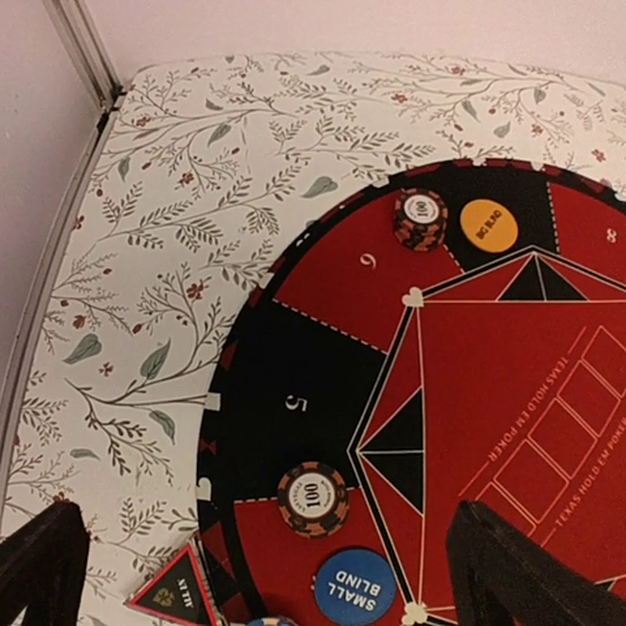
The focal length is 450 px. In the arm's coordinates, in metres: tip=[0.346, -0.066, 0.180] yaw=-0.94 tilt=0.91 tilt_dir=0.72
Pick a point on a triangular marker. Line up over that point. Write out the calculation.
Triangular marker: pixel (175, 596)
Spot straight below the gripper: (297, 519)
Offset right in the picture ≈ -0.075 m
Offset up in the picture ≈ -0.052 m
Picture right, in the arm's axes = (cos(yaw), sin(yaw)) = (cos(-0.94), sin(-0.94)) = (0.590, -0.808)
Picture up, in the arm's axes = (-sin(yaw), cos(yaw)) = (0.808, 0.590)
Move = offset right * picture right + offset up * picture up = -0.075 * (0.590, -0.808) + (-0.052) * (0.808, 0.590) = (-0.086, 0.030) m
New position = tip + move = (0.346, -0.066) + (-0.086, 0.030) = (0.260, -0.036) m
Length of the move = sqrt((-0.086)^2 + 0.030^2) = 0.091 m
Lined up before the move (within 0.02 m)? 0.091 >= 0.02, so no
